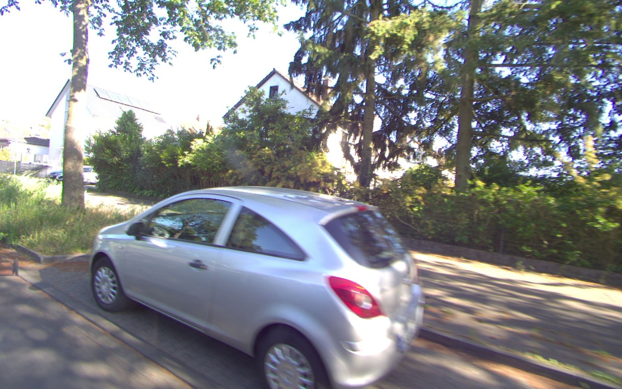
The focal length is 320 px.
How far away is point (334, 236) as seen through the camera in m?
2.26

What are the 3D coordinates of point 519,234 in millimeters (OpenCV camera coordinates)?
(4701, 687, 7247)

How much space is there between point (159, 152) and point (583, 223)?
15071 mm

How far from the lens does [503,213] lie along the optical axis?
340 inches

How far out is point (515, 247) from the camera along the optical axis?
7.76 meters

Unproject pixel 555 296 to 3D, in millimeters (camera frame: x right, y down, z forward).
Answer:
(3898, 1433, 5130)

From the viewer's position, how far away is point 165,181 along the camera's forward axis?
1411cm

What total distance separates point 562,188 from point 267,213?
10264mm

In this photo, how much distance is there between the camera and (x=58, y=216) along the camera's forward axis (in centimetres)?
610

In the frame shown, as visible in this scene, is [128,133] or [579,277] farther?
[128,133]

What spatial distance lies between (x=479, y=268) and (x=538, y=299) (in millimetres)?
1948

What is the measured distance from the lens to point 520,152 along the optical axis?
1275 cm

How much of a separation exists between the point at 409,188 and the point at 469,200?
6.31 feet

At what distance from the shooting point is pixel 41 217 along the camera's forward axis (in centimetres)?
616

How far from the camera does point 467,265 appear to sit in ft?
22.9

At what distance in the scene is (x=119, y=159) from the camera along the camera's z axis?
15.5m

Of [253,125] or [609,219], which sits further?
[253,125]

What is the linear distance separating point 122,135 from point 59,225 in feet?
42.4

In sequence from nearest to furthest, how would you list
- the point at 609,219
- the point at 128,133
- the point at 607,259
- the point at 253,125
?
the point at 607,259, the point at 609,219, the point at 253,125, the point at 128,133

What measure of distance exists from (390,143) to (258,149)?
629cm

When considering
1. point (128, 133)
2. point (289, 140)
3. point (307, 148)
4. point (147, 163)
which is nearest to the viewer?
point (289, 140)

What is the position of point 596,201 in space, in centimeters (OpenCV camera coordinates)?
(579, -4, 651)

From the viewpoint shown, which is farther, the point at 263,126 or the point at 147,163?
the point at 147,163
